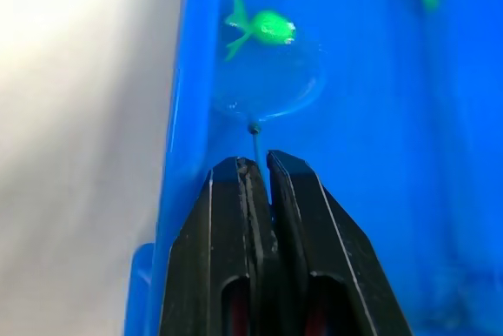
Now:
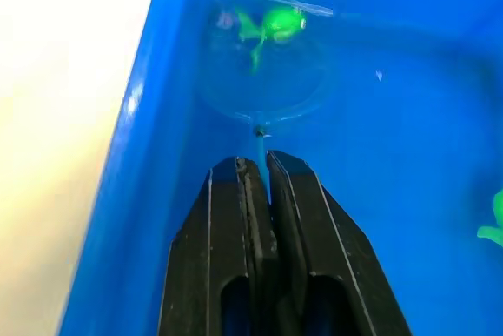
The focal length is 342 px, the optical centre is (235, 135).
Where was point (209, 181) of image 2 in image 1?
on the gripper
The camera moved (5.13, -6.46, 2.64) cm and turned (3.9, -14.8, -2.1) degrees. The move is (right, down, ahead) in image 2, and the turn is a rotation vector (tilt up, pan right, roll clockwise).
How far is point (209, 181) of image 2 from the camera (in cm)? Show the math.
Match in image 1: it moves with the camera, so can't triangulate
Depth: about 7.3 cm
